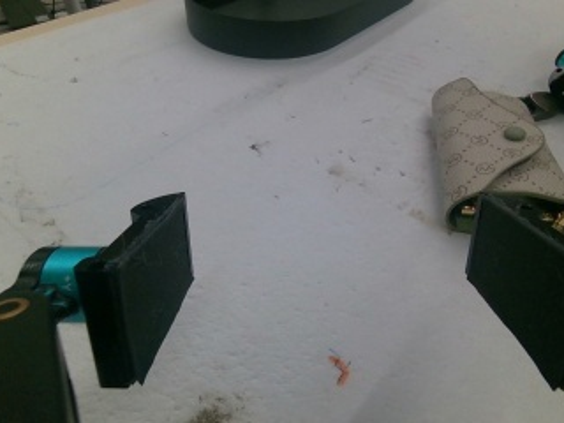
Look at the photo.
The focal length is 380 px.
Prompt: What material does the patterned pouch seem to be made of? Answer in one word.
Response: Leather

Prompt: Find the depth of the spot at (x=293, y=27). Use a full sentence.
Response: The depth of the spot at (x=293, y=27) is 297 mm.

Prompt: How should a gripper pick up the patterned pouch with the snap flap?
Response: Grip its sides gently, keeping the flap closed.

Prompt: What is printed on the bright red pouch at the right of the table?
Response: The pouch is beige, not red; it has a repeating monogram-like pattern.

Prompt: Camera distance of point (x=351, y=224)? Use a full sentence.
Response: The camera sees point (x=351, y=224) at a depth of 192 mm.

